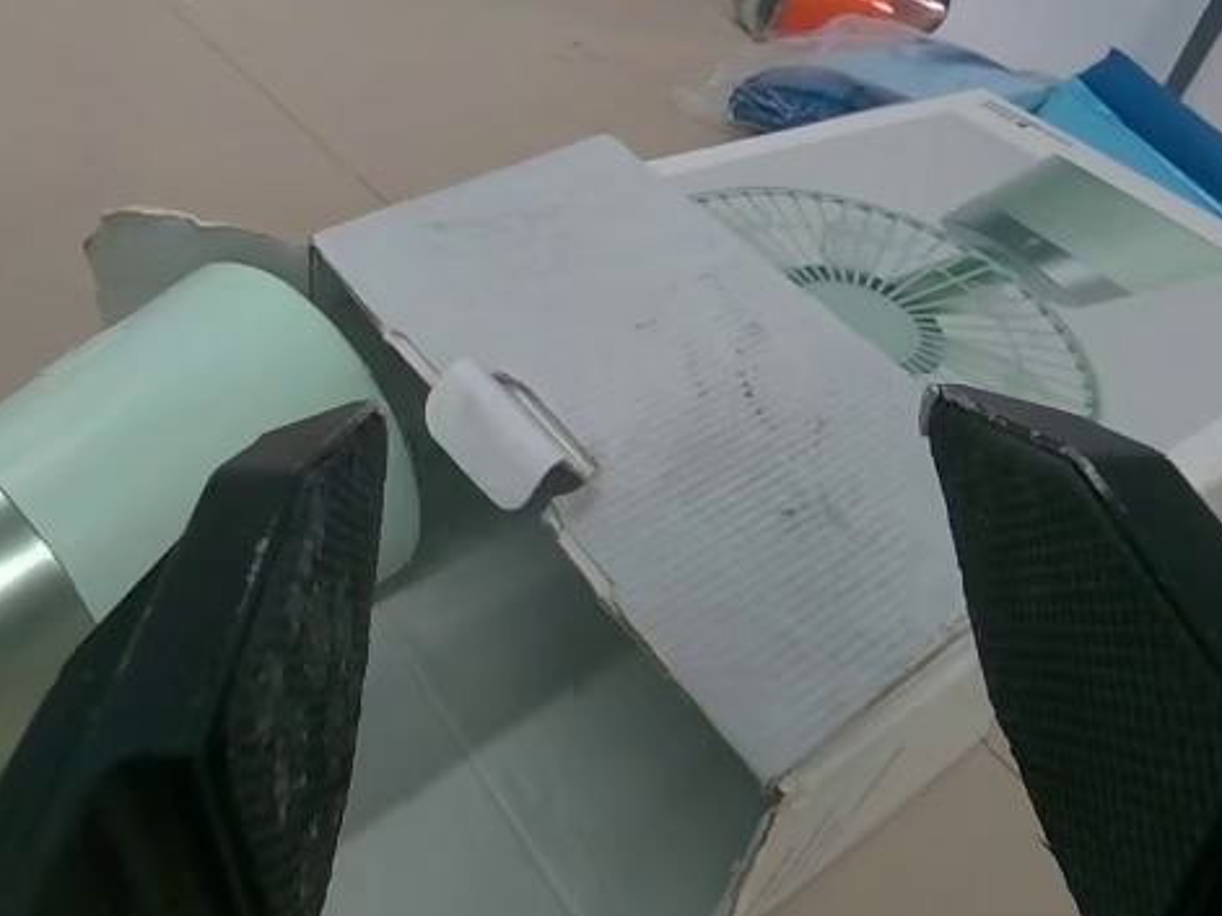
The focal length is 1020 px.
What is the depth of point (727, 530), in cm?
17.0
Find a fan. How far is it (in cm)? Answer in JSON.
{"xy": [940, 307], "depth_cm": 24.2}
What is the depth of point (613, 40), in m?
0.537
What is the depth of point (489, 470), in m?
0.175
